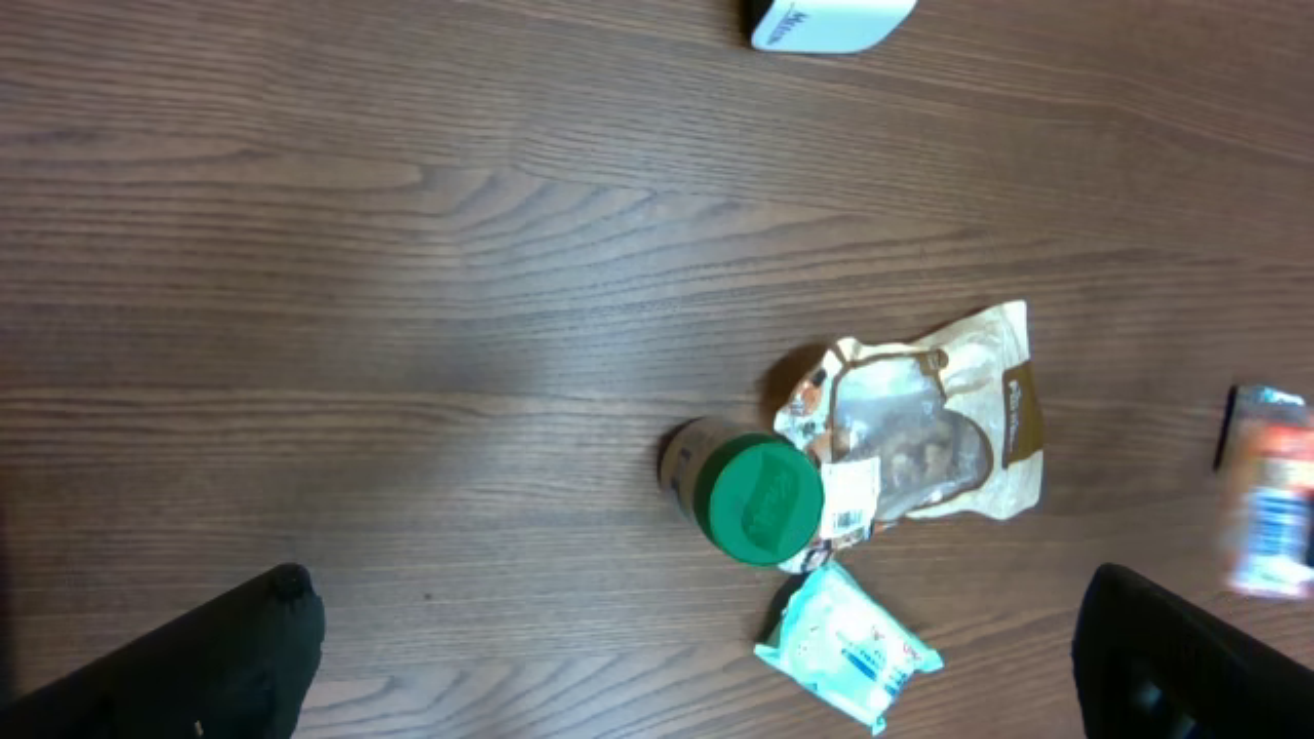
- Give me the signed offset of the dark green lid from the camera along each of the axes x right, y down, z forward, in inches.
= [2.0, 2.6, 13.3]
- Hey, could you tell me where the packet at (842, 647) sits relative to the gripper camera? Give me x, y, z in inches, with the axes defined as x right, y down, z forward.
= [4.7, 7.1, 17.1]
